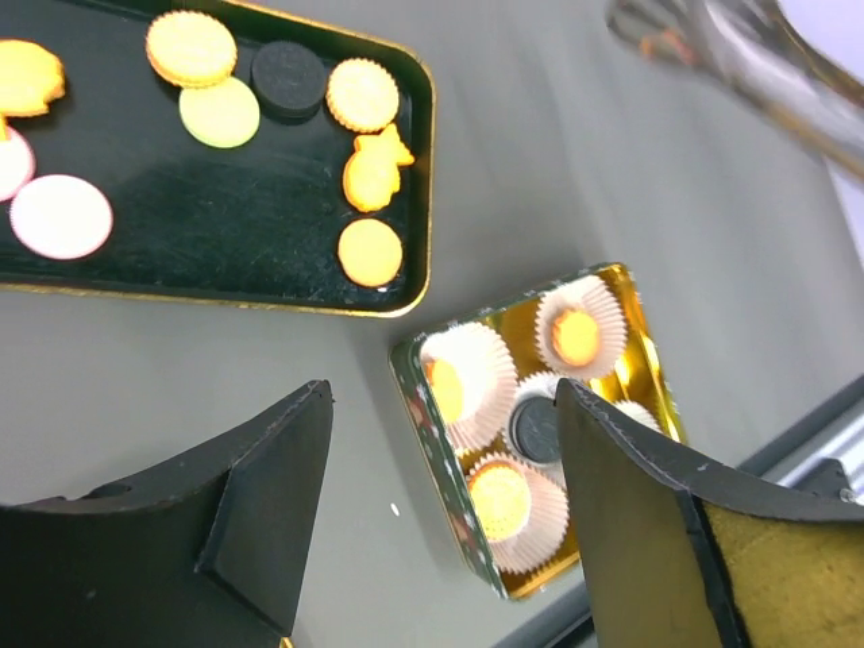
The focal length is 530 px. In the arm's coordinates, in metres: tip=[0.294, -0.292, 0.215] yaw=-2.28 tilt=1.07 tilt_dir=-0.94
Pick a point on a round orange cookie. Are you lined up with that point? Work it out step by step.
Round orange cookie: pixel (370, 246)
Where the gripper would land if lowered straight down: (321, 400)
Error right in the image ≈ 0.025 m
Error up in the image ≈ 0.098 m
Image right, in the arm's axes = (cos(yaw), sin(yaw)) = (cos(-2.28), sin(-2.28)) = (-0.651, -0.759)
Image up, in the arm's axes = (-sin(yaw), cos(yaw)) = (0.759, -0.651)
Move = error right · image right + error up · image up = 0.025 · (-0.651, -0.759) + 0.098 · (0.759, -0.651) = (0.058, -0.083) m
Goal = tip + move = (0.294, -0.292) + (0.058, -0.083) = (0.352, -0.375) m
Distance to move = √(0.058² + (-0.083)²) = 0.101 m
Lined up (within 0.02 m)? 0.101 ≥ 0.02, so no
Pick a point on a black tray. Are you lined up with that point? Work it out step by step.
Black tray: pixel (238, 226)
Where the gripper would land if lowered straight down: (321, 400)
Error right in the image ≈ -0.055 m
Error up in the image ≈ 0.104 m
Image right, in the arm's axes = (cos(yaw), sin(yaw)) = (cos(-2.28), sin(-2.28)) = (-0.651, -0.759)
Image up, in the arm's axes = (-sin(yaw), cos(yaw)) = (0.759, -0.651)
Move = error right · image right + error up · image up = -0.055 · (-0.651, -0.759) + 0.104 · (0.759, -0.651) = (0.115, -0.026) m
Goal = tip + move = (0.294, -0.292) + (0.115, -0.026) = (0.409, -0.318) m
Distance to move = √(0.115² + (-0.026)²) = 0.118 m
Lined up (within 0.02 m)? 0.118 ≥ 0.02, so no
